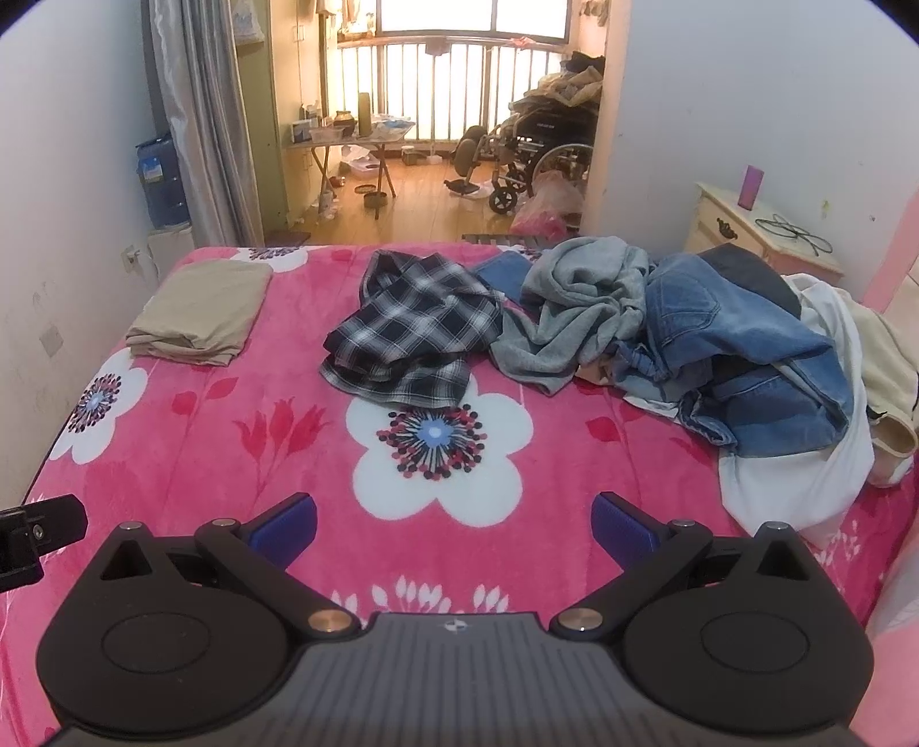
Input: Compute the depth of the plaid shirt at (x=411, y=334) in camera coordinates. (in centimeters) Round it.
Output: approx. 55cm
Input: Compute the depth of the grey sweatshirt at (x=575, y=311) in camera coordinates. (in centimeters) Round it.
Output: approx. 60cm
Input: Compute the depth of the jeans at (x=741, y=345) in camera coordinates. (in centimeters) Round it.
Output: approx. 45cm
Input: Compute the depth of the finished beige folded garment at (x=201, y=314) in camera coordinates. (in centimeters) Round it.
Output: approx. 61cm
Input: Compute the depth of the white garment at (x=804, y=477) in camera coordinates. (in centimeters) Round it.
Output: approx. 39cm
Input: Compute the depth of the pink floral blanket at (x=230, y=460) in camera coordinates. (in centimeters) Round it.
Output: approx. 47cm
